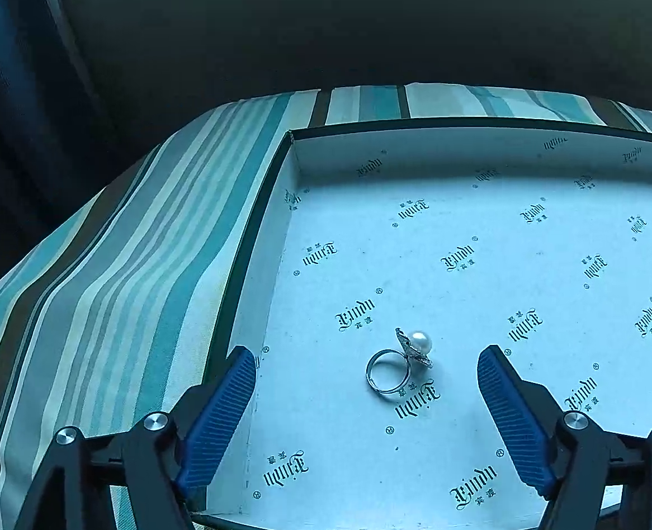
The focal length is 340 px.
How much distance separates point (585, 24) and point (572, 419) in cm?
66.3

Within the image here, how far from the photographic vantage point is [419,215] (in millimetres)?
187

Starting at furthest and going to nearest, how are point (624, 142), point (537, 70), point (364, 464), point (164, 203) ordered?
point (537, 70) → point (164, 203) → point (624, 142) → point (364, 464)

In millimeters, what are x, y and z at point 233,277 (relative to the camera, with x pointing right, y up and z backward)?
(-39, -5, -141)

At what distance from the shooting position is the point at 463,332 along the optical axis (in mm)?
139

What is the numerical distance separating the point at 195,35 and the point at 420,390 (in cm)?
65.4

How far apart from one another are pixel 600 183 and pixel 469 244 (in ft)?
0.396

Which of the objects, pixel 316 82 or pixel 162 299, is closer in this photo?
pixel 162 299

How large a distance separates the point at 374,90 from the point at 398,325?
11.34 inches

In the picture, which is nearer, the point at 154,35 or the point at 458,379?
the point at 458,379

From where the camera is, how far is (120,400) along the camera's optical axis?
15.1cm

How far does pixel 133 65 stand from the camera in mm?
532

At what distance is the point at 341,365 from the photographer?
142 millimetres

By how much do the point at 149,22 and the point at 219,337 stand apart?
0.659 meters

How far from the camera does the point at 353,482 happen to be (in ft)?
0.361

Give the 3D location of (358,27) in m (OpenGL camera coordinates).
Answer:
(0.042, 0.390, -0.467)

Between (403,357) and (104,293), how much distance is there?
0.199 m

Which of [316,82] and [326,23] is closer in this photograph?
[326,23]

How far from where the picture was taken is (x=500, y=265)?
0.155 meters

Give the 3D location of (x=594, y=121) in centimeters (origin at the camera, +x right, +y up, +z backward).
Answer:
(27.0, 15.1, -25.0)

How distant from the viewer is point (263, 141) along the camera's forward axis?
0.312 metres

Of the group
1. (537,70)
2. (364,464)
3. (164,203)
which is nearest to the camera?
(364,464)

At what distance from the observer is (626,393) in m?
0.098
